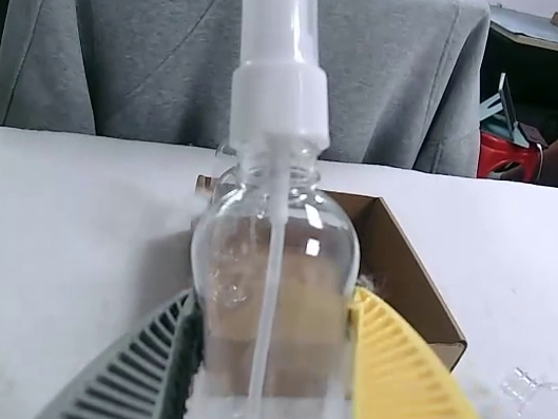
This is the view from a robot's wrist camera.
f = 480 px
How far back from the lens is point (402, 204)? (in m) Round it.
The z-distance from the camera to point (402, 204) is 0.50 m.
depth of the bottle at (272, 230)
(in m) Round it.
Seen from the camera, the bottle at (272, 230) lies at a depth of 0.10 m.
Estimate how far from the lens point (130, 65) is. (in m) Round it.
The distance from the camera to point (130, 65) is 0.44 m.
